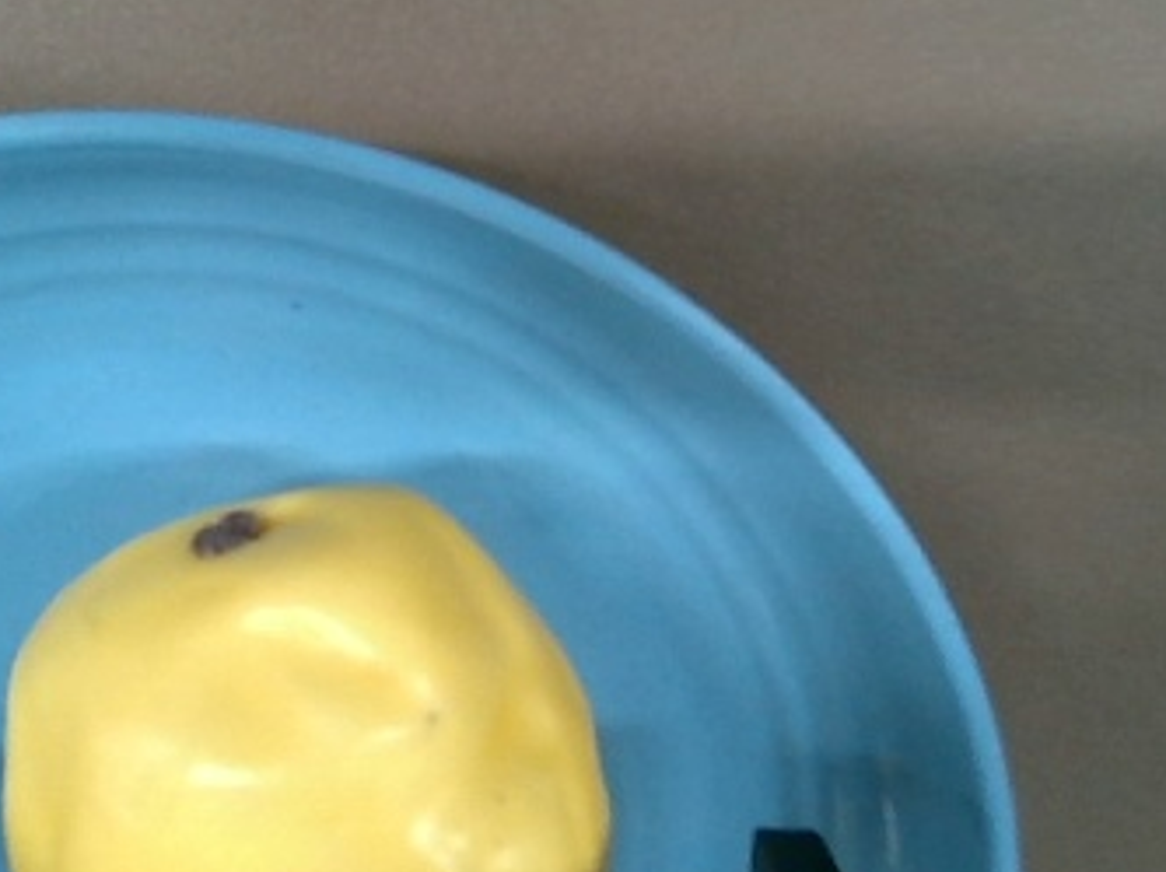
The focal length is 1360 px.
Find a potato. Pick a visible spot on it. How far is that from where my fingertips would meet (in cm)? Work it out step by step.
Where the fingertips would meet: pixel (374, 863), depth ≈ 16.4 cm
Potato: pixel (306, 821), depth ≈ 12.3 cm
Ahead = object depth − fingertip depth = 12.3 − 16.4 = -4.1 cm
Right of the fingertips ≈ -0.3 cm
Down from the fingertips ≈ -1.9 cm
Straight-line distance = √(ahead² + right² + down²) = √((-4.1)² + (-0.3)² + (-1.9)²) = 4.5 cm
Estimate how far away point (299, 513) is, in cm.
13.5
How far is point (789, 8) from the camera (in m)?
0.154
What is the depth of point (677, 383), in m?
0.150
